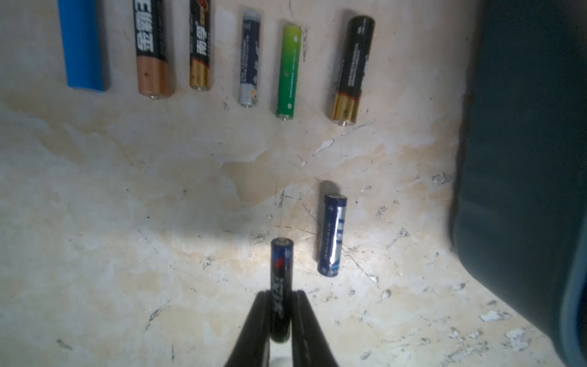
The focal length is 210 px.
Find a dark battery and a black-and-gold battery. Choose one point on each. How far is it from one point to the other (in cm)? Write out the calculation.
Dark battery: at (282, 245), depth ≈ 7.8 cm
Black-and-gold battery: at (200, 17), depth ≈ 10.2 cm
Gap in the image plane ≈ 10.7 cm
Depth gap = 10.2 - 7.8 = 2.4 cm
Total distance = sqrt(gap in the image plane^2 + depth gap^2) = sqrt(10.7^2 + 2.4^2) = 11.0 cm
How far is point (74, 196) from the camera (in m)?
0.124
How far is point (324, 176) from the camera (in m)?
0.129
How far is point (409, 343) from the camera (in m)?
0.155
